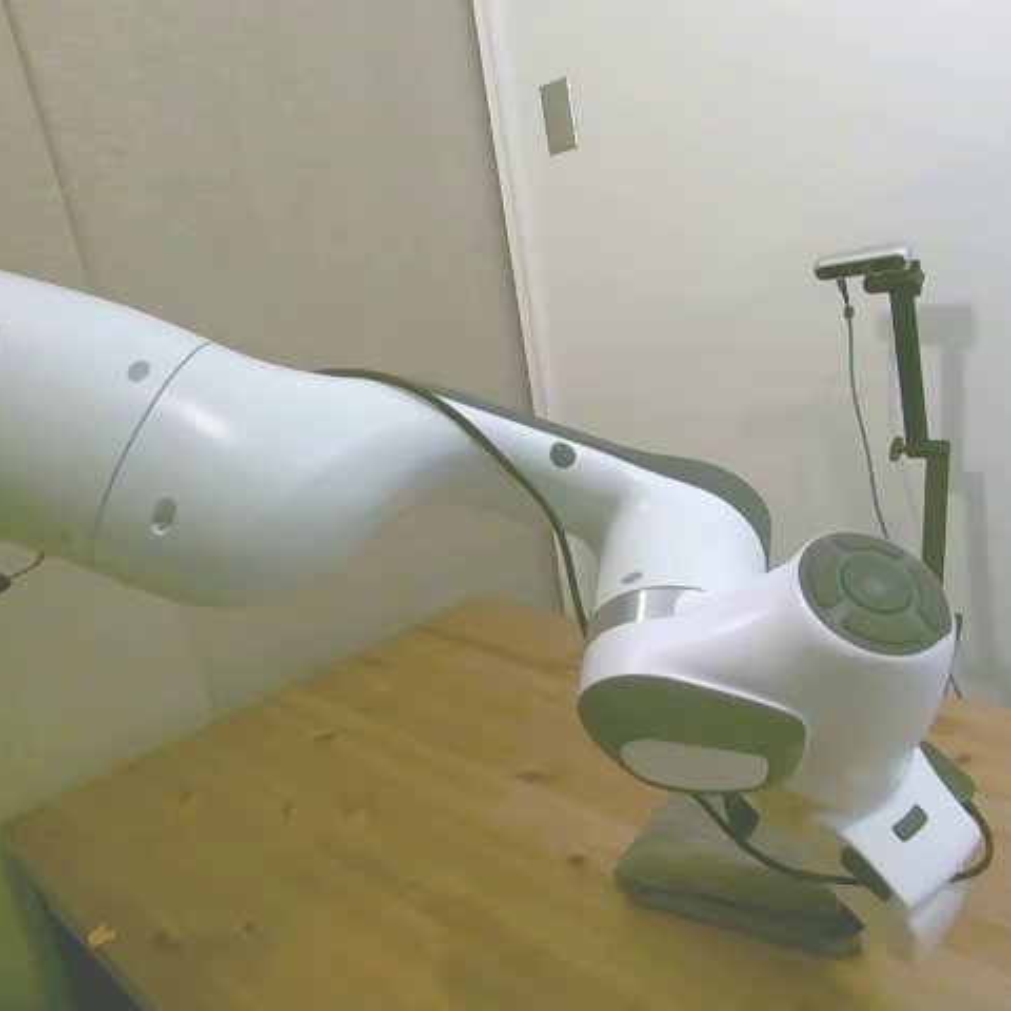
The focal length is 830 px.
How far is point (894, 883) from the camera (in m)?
0.421
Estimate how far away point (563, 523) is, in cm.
46.7
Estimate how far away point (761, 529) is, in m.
0.464
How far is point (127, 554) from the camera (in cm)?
31.5
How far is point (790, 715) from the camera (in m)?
0.372
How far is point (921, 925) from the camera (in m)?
0.434
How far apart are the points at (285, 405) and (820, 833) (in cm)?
34.1
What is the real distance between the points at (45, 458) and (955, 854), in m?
0.453
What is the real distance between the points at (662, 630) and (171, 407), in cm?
22.5
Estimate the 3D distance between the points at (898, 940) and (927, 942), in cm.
3.7
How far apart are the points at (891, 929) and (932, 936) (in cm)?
3.9
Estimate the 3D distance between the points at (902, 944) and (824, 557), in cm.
25.8
